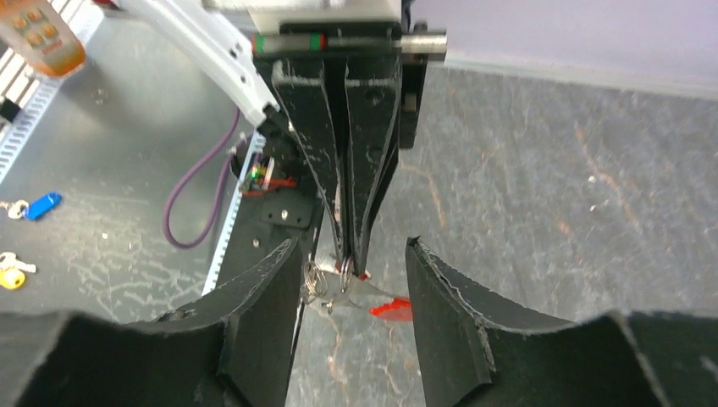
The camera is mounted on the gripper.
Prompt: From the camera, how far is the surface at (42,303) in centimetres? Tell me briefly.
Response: It's about 45.4 centimeters away.

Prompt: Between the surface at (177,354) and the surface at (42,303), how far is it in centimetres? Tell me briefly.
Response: ~55.9 centimeters

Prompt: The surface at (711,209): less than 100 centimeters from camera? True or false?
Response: true

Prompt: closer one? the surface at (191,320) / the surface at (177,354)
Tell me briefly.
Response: Should be the surface at (177,354).

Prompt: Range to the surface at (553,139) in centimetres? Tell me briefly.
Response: That's 56.1 centimeters.

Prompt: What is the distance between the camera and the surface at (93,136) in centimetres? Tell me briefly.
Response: It's roughly 55.2 centimeters from the lens.

